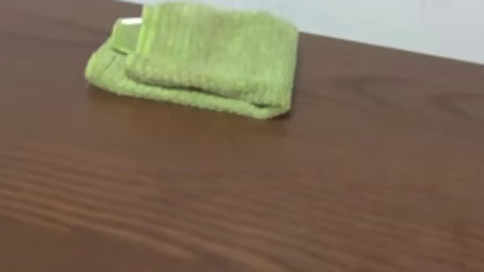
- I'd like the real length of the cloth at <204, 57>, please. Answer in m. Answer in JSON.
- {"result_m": 0.163}
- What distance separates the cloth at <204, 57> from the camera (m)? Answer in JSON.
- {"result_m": 0.483}
